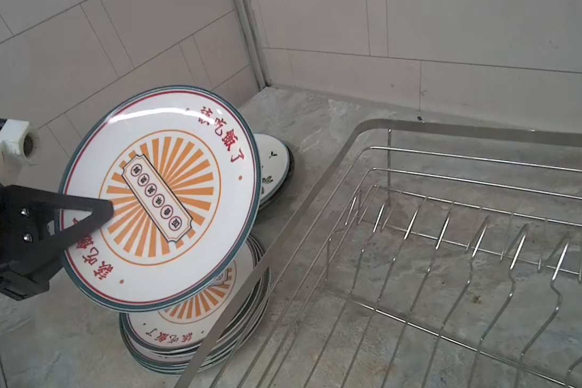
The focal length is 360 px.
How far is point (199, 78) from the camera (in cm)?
82.1
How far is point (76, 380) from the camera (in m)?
0.450
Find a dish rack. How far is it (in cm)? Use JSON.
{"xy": [509, 265], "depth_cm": 37.9}
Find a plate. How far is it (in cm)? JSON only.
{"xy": [167, 156], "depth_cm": 32.0}
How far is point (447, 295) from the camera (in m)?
0.381
